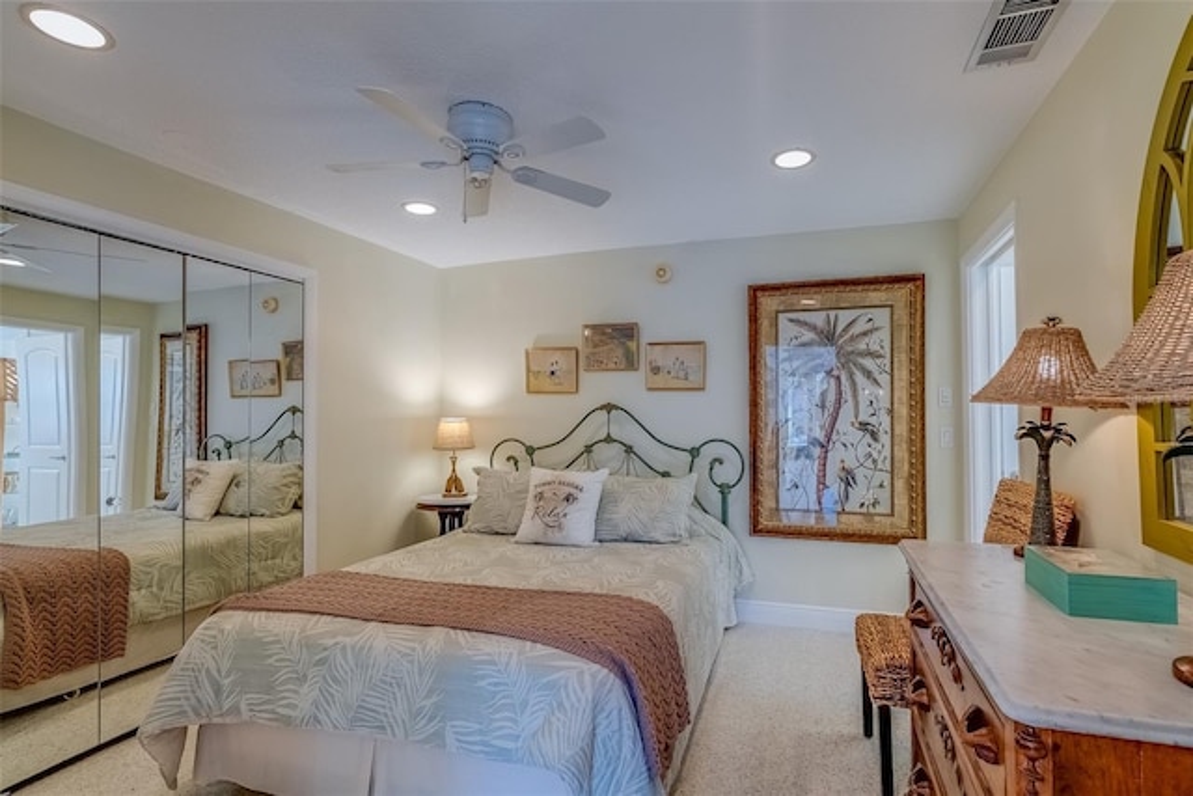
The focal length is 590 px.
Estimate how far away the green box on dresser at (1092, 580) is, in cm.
110.7
